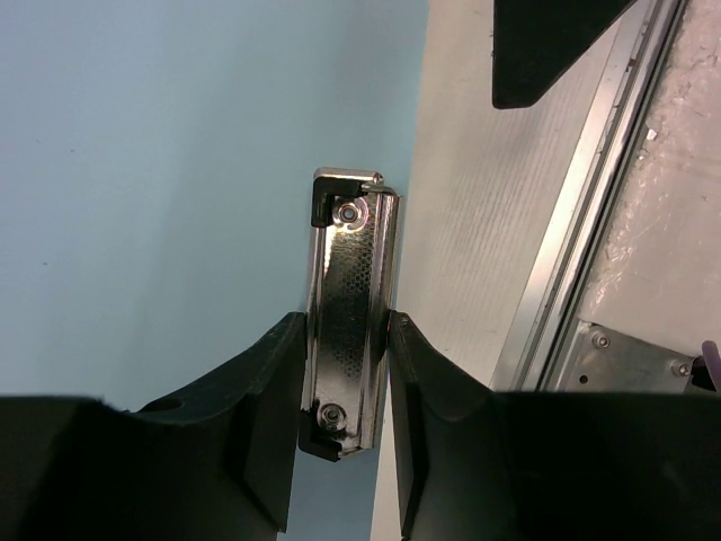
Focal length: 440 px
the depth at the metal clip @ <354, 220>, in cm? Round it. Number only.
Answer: 14
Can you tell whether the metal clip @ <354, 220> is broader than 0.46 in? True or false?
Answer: True
